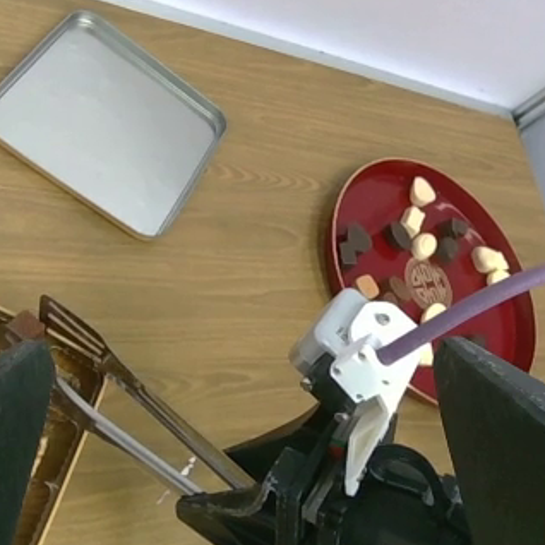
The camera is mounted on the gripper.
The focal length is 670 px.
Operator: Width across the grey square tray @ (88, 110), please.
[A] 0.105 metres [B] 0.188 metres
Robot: B
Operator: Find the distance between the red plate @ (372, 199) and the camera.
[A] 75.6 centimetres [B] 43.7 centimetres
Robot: A
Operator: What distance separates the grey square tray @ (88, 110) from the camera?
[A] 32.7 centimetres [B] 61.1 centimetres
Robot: B
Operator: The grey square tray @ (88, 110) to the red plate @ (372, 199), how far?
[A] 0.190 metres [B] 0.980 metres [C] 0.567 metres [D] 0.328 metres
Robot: D
